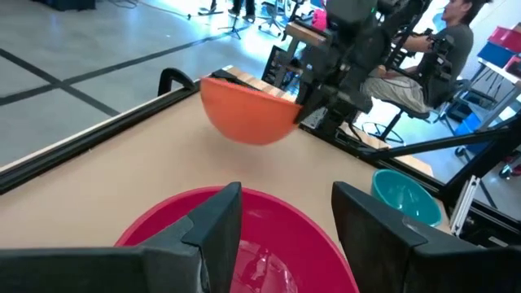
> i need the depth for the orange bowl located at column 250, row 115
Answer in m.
About 0.451 meters.
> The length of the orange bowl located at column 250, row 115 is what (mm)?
About 175 millimeters.
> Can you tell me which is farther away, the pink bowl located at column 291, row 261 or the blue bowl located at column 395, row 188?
The blue bowl.
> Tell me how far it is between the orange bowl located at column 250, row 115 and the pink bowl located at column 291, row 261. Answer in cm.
About 23.9 centimeters.
